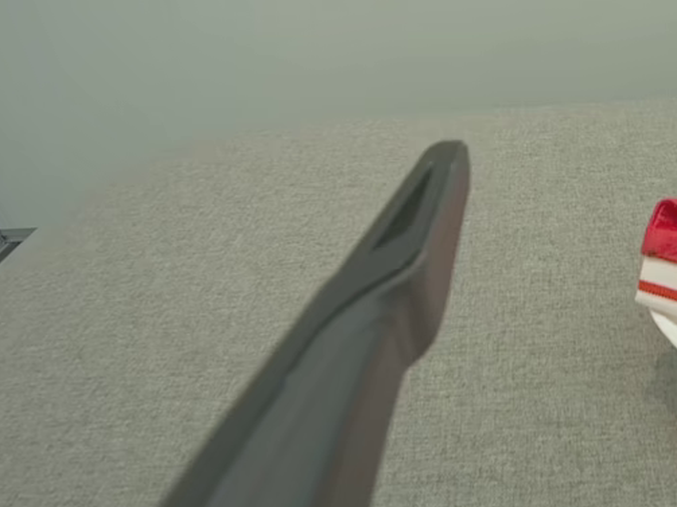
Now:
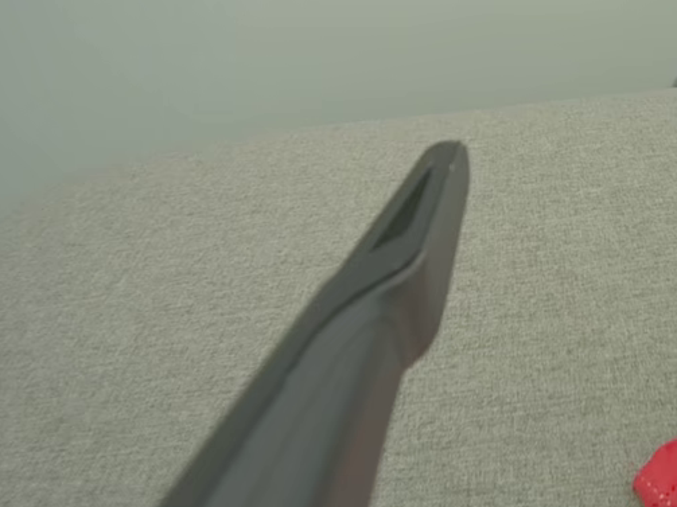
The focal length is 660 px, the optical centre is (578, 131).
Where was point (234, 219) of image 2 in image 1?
[332, 191]
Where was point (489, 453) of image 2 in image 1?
[574, 394]
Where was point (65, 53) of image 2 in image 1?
[151, 38]
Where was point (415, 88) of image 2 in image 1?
[471, 86]
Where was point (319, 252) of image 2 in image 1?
hidden
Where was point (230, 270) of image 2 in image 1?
[334, 234]
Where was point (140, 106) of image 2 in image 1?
[216, 92]
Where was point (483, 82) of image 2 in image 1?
[536, 84]
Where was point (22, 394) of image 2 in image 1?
[159, 329]
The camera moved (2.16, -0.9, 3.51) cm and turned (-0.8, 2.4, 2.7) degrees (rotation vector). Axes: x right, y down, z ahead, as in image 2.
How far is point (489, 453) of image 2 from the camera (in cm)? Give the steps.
Same point in image 1: (574, 394)
Lens distortion: small
With the camera's turn undone = (574, 394) rotated by (0.8, -2.4, -2.7) degrees = (559, 384)
Shift in x = 559 − 489 = 70 px
Pixels from centre = 559 − 578 = -19 px
Depth = (focal length × move right − pixels from centre × move ahead) / shift = (660 × 2.16 − (-19) × 3.51) / 70 = (1425.6 − (-66.69)) / 70 = 1492.29 / 70 = 21.3 cm
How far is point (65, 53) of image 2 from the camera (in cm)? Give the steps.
Same point in image 1: (151, 38)
Lens distortion: too large to triangulate
Depth ≈ 67.4 cm
